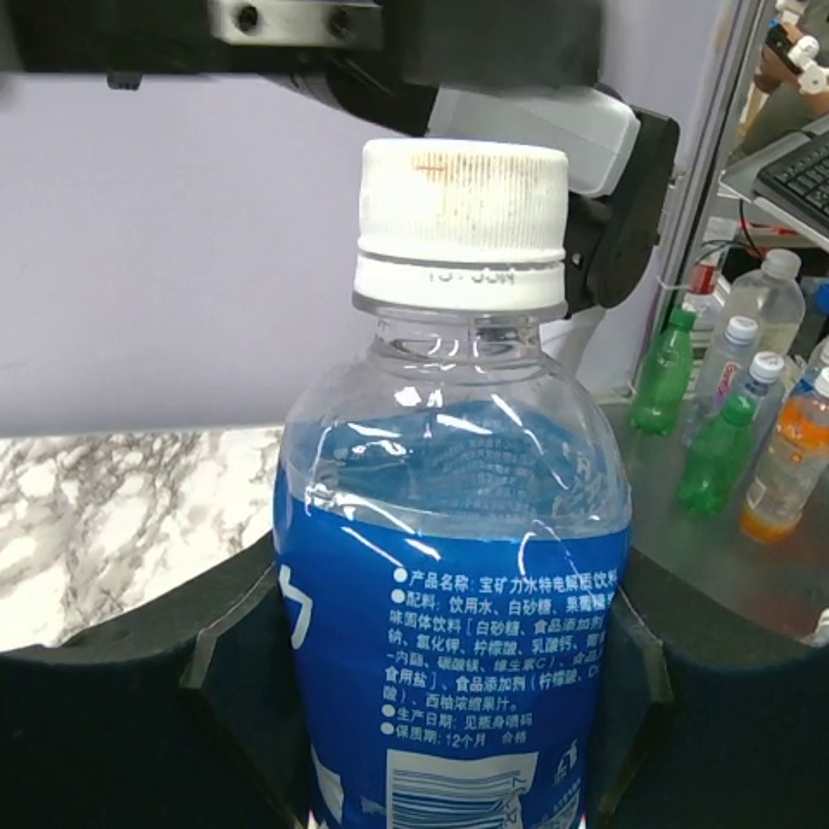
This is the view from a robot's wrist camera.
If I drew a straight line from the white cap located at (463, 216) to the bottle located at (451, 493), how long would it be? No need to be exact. Roughly 36 mm in a straight line.
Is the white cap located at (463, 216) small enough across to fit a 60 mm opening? yes
